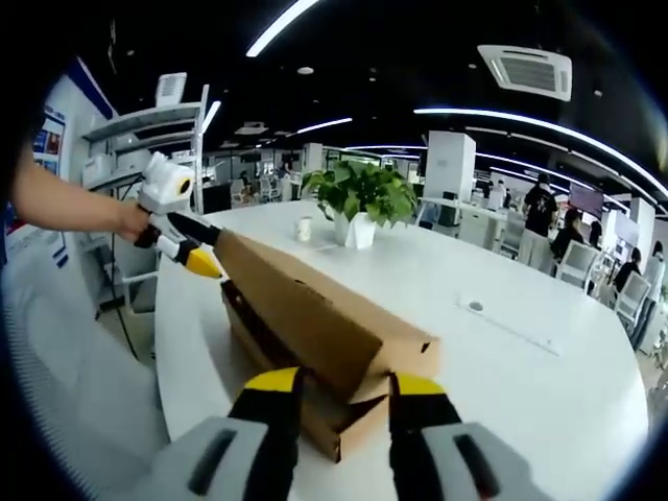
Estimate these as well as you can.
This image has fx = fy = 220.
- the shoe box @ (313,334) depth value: 11.9 centimetres
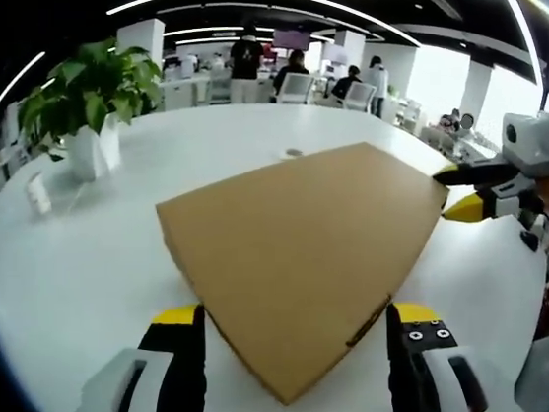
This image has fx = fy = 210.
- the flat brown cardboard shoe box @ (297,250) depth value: 11.8 centimetres
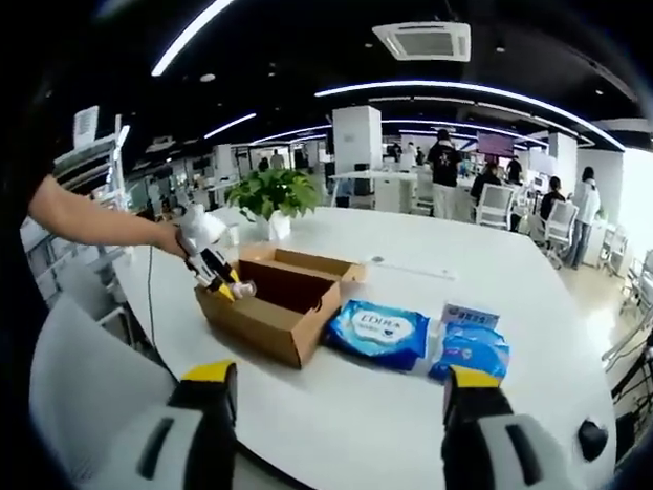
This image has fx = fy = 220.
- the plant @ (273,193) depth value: 80.6 centimetres
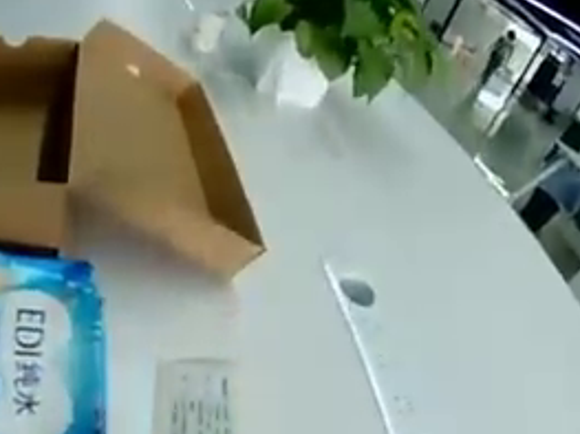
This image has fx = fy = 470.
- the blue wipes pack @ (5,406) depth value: 19.5 centimetres
